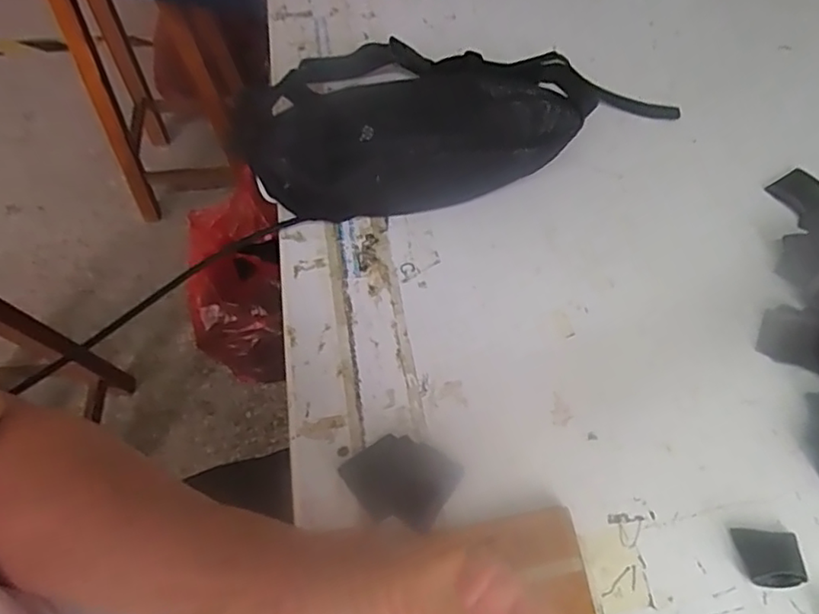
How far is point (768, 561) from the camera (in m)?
0.40
